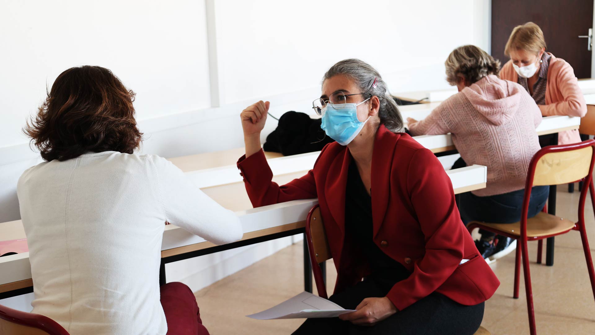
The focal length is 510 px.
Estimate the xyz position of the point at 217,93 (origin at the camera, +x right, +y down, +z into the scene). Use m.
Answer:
(-0.51, -0.47, 3.25)

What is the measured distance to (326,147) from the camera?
5.27 feet

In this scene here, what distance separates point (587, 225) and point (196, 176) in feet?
8.72

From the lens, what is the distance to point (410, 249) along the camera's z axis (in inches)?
52.5

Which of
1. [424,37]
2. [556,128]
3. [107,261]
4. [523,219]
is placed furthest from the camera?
[424,37]

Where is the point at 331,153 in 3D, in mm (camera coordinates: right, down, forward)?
(103, -43, 1548)

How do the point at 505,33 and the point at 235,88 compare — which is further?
the point at 505,33

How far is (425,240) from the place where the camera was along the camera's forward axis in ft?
4.28

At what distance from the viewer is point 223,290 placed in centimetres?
274

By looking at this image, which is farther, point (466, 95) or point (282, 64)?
point (282, 64)

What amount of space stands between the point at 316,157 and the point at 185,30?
1.32 metres

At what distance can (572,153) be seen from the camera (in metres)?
1.89

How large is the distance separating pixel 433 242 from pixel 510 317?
48.1 inches

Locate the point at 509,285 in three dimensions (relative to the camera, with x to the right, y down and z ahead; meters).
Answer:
(1.05, 0.58, 2.50)

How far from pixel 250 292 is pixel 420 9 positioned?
384 cm

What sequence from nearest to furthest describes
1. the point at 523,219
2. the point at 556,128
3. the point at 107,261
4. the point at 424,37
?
the point at 107,261 → the point at 523,219 → the point at 556,128 → the point at 424,37

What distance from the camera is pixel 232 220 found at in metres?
1.22

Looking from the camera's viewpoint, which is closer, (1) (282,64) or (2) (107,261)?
(2) (107,261)

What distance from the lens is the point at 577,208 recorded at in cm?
370

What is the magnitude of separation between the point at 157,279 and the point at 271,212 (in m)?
0.38

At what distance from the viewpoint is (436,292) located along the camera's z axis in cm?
127

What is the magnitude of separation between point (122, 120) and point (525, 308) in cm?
197

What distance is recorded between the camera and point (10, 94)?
2.27 metres
